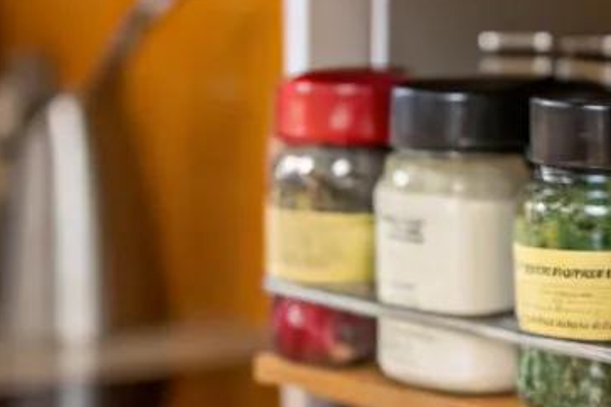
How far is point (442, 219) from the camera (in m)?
0.936
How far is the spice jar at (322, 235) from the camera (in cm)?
100.1
